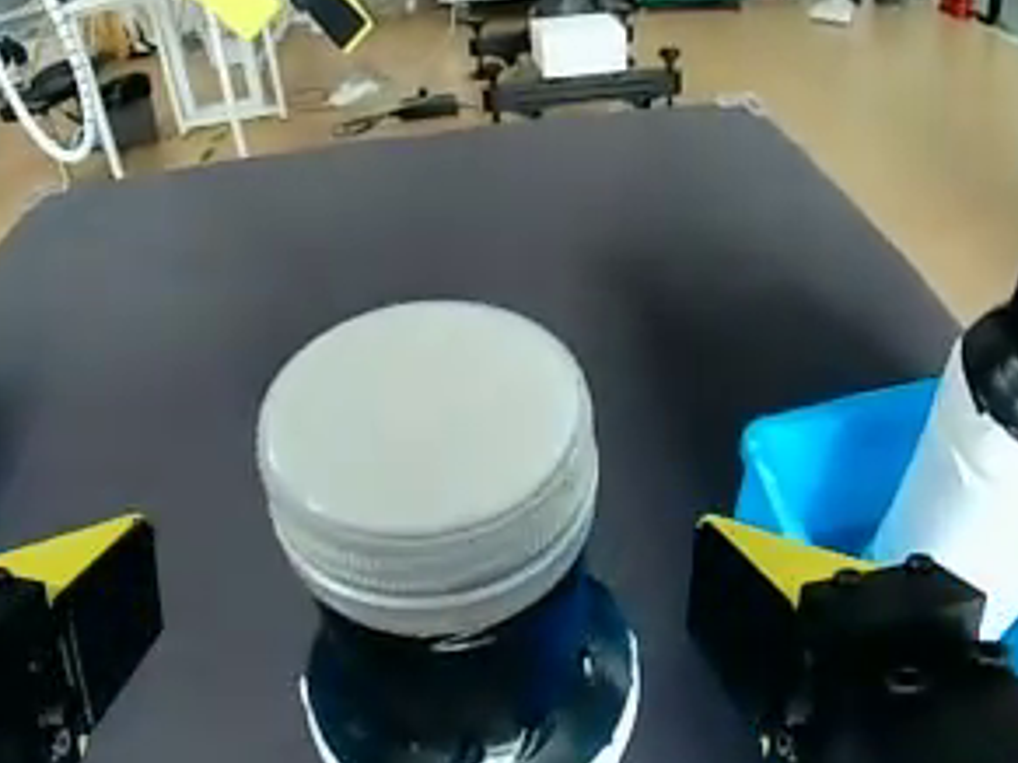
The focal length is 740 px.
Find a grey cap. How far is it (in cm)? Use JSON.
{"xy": [421, 435], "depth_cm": 8.0}
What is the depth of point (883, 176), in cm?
197.5
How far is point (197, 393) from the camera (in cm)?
38.5
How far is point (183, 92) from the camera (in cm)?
272.0
